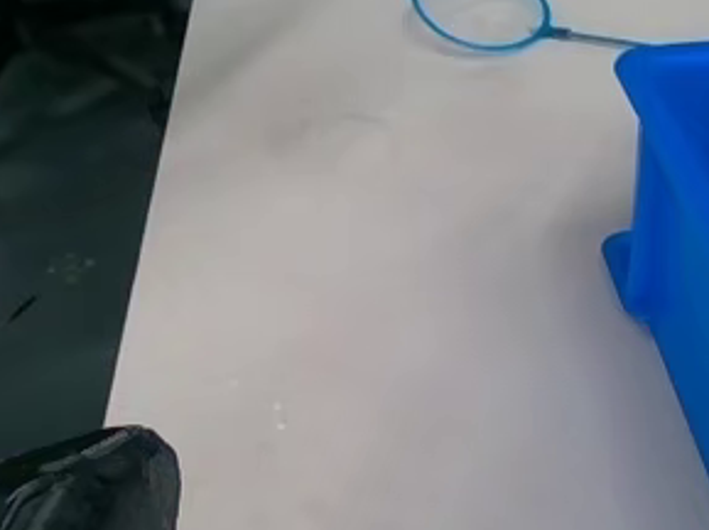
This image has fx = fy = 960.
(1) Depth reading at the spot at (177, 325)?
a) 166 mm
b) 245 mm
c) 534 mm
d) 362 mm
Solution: d)
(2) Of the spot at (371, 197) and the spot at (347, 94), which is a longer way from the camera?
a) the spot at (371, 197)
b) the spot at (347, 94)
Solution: b)
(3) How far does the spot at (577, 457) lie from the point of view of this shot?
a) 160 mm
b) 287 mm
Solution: b)
